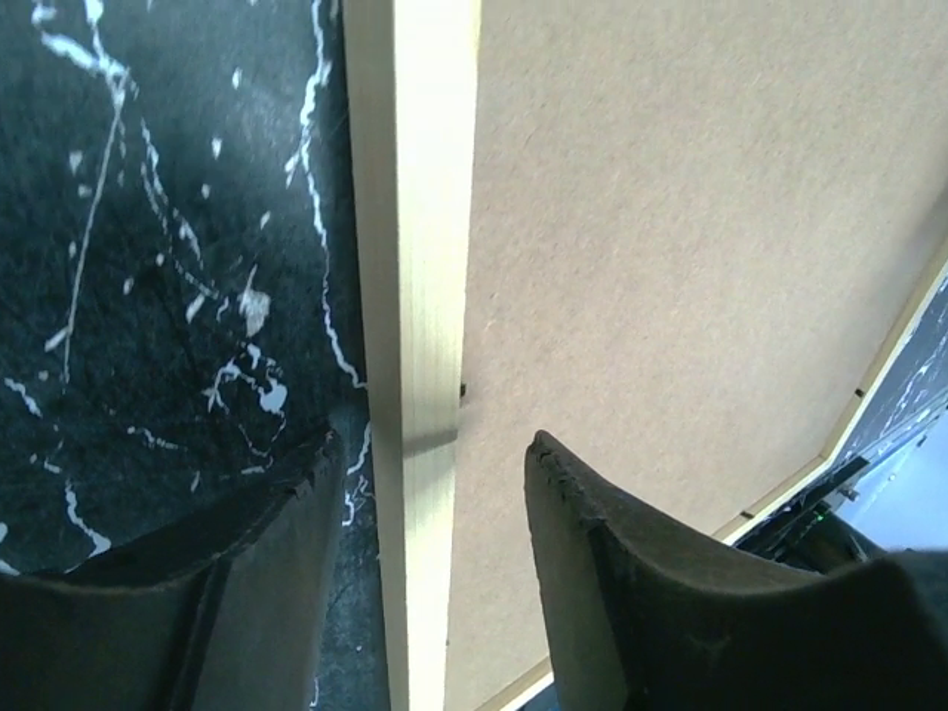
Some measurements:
[request] Sideways distance, fingertips to the wood strip near (411, 36)?
[reply] Left: 0.2 centimeters
[request] How far to go forward till I'm level with the wood strip near (411, 36)?
[reply] 1.5 centimeters
